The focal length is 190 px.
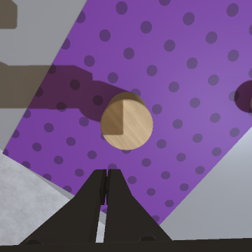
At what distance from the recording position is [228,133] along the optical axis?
0.811ft

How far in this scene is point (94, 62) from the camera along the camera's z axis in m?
0.224

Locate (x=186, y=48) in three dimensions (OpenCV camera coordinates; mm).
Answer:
(70, -90, 219)

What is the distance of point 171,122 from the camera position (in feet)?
0.799

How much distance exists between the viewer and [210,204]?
0.920 feet

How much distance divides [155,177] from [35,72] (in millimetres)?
211

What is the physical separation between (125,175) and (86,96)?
0.122 m

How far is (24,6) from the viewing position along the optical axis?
0.209 meters

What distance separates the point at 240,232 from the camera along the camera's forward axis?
0.294m

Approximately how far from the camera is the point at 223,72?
0.741 feet

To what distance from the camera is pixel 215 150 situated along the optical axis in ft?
0.833

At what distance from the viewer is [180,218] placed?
0.288 meters

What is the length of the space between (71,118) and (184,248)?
0.710ft

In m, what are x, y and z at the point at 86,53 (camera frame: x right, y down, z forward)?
(-0.047, -0.086, 0.221)

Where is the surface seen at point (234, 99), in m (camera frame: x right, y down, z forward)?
(0.135, -0.033, 0.235)
